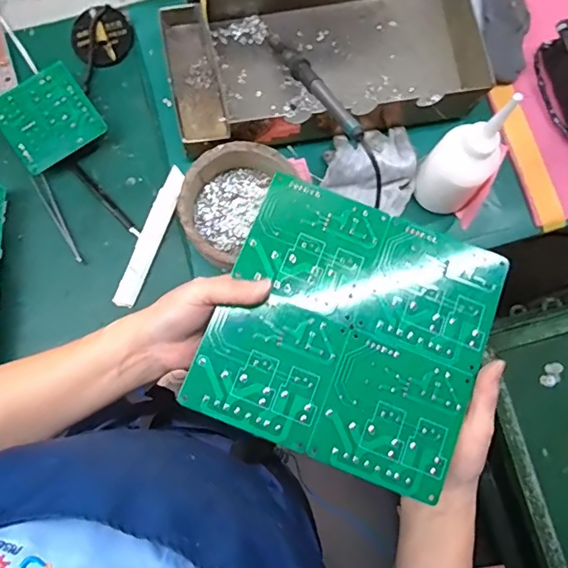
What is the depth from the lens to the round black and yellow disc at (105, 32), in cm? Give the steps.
Opposite edges: (71, 36), (134, 36)
Real size across the view ≈ 7.2 cm
Size in the image = 134 - 71 = 63 px
Focal length ≈ 490 px
Distance = focal length · real size / size in the image = 490 · 7.2 / 63 = 56.0 cm
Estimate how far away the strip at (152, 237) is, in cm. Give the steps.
Opposite edges: (179, 168), (120, 307)
Real size across the view ≈ 16.0 cm
Size in the image = √((179 - 120)² + (307 - 168)²) = 151 px
Distance = focal length · real size / size in the image = 490 · 16.0 / 151 = 51.9 cm
